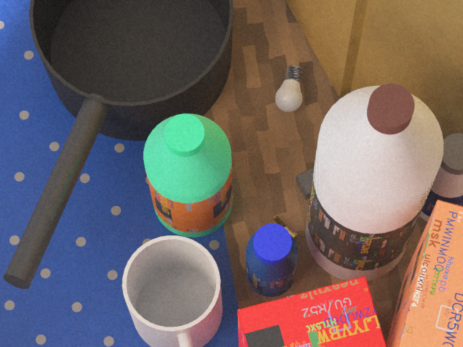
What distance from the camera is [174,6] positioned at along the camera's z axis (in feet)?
4.208

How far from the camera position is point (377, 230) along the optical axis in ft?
3.448

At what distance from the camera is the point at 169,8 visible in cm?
128.2

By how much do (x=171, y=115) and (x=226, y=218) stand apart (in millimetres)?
102

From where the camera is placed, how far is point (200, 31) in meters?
1.275

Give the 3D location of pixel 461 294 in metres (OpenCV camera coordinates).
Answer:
(0.157, 0.083, 0.972)

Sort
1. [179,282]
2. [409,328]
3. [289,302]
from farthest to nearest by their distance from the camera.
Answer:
[179,282]
[289,302]
[409,328]

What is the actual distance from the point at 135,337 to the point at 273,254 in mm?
161

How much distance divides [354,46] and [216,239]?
0.679 ft

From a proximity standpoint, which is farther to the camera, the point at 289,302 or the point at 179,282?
the point at 179,282

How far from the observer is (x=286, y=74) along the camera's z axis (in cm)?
125.1

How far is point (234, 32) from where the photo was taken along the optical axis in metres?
1.279

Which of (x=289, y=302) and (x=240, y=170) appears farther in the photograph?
(x=240, y=170)

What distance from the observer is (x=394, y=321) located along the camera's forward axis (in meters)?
1.147

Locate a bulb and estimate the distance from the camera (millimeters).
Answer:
(290, 90), 1236 millimeters

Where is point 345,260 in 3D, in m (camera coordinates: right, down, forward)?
(0.092, 0.070, 1.148)

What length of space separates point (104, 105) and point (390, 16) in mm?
253

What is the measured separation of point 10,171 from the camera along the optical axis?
4.077 ft
